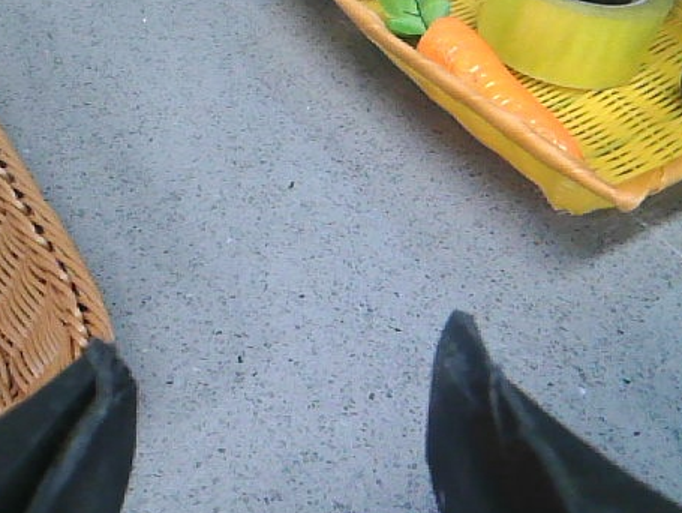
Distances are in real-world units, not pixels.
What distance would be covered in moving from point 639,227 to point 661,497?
359 mm

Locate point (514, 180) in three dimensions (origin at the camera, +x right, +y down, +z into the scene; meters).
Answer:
(0.099, -0.043, 0.425)

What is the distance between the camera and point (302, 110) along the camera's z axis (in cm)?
45.3

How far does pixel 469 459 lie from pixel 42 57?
0.45 metres

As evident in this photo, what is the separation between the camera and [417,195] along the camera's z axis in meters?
0.41

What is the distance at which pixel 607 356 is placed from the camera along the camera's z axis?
13.99 inches

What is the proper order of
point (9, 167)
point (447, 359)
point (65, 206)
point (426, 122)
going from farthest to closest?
point (426, 122) > point (65, 206) > point (9, 167) > point (447, 359)

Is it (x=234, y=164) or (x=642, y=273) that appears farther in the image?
(x=234, y=164)

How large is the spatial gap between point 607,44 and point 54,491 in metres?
0.44

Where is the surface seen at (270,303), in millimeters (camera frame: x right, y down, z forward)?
(-34, 23, 357)

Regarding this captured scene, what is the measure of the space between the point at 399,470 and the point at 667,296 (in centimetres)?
17.1

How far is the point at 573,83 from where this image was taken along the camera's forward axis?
1.541 ft

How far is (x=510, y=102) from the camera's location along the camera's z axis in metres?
0.42

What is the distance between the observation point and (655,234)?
0.41 m

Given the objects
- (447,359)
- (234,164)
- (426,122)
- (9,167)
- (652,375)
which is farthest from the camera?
(426,122)

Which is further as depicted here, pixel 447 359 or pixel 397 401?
pixel 397 401

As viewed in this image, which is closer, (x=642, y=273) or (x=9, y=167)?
(x=9, y=167)

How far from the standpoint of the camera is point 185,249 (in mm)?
374

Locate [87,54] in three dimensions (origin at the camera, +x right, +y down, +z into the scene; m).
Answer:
(-0.166, -0.132, 0.472)

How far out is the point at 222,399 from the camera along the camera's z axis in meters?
0.32

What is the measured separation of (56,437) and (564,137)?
0.37 metres

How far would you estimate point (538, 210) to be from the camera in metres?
0.41

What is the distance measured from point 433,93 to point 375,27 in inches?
1.94
